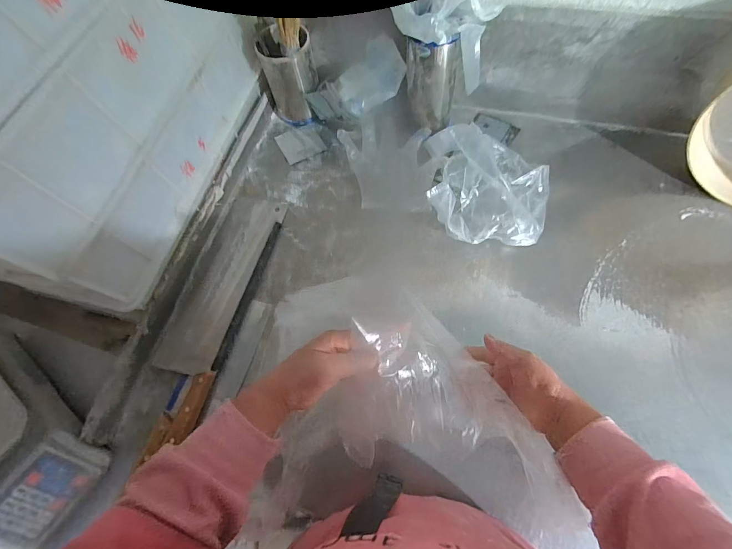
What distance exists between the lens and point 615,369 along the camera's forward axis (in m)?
0.524

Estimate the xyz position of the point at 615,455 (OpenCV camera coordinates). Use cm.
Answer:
(23.2, 16.9, 32.4)

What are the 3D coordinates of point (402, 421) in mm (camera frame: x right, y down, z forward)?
(38, 156, 367)

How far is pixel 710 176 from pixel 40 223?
100.8 centimetres

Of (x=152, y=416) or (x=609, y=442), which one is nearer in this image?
(x=609, y=442)

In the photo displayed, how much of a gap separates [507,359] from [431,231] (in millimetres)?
288

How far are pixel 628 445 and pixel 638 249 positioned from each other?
40.7cm

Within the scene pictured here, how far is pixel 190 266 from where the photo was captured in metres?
0.639

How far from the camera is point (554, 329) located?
0.558m

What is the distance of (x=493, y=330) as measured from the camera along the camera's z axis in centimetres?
56.0

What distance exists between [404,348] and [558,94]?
631mm

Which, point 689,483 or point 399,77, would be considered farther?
point 399,77

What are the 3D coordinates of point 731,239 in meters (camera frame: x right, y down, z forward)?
(0.629, -0.061, 0.599)

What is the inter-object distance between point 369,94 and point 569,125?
42.4 centimetres

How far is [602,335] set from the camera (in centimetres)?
54.5

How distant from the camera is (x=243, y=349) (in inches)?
22.69

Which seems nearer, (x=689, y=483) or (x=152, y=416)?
(x=689, y=483)

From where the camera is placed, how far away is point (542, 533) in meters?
0.450

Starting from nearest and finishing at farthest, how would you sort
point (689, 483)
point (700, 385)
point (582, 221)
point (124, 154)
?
1. point (689, 483)
2. point (124, 154)
3. point (700, 385)
4. point (582, 221)

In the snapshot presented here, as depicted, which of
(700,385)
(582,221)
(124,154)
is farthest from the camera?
(582,221)

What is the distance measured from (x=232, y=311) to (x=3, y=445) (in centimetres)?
33.9

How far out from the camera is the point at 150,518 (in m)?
0.280

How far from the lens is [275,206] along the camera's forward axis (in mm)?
689
